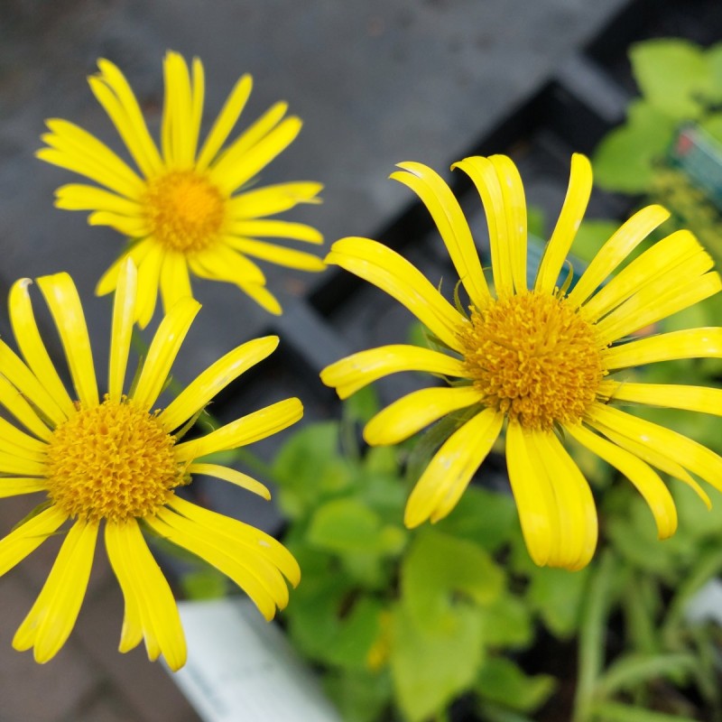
<question>which one is more distant the yellow daisy flower at (186, 188) or the yellow flower petal at (532, 496)</question>
<answer>the yellow daisy flower</answer>
<question>Am I right that the yellow daisy flower at (186, 188) is wider than 0.068 m?</question>
<answer>no</answer>
<question>What's the actual width across the flower center disc at (532, 360)?</question>
<answer>0.015 m</answer>
<question>Would you mind estimating how wide the yellow flower petal at (532, 496) is?</question>
<answer>0.004 m</answer>
<question>How long is the yellow ray petal at (149, 593), measured along its longest visible side?</question>
<answer>0.017 m</answer>
<question>How far is the yellow daisy flower at (186, 188) to the yellow ray petal at (149, 593)?</question>
<answer>0.065 m</answer>
<question>Work out how far the flower center disc at (532, 360) is from the camera's viewpoint.</question>
<answer>0.139 m</answer>
